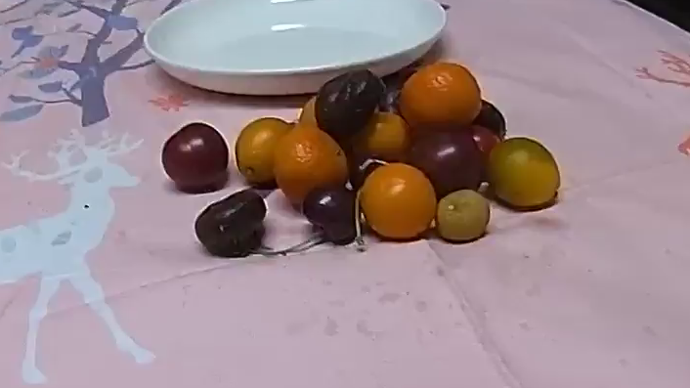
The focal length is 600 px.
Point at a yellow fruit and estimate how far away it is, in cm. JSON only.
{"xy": [526, 177], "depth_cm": 30.8}
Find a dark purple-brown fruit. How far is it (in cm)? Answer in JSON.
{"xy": [194, 158], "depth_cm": 33.0}
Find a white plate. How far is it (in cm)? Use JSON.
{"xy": [276, 35], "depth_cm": 51.9}
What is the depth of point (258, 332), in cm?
25.8
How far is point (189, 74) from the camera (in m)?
0.409
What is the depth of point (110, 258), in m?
0.300
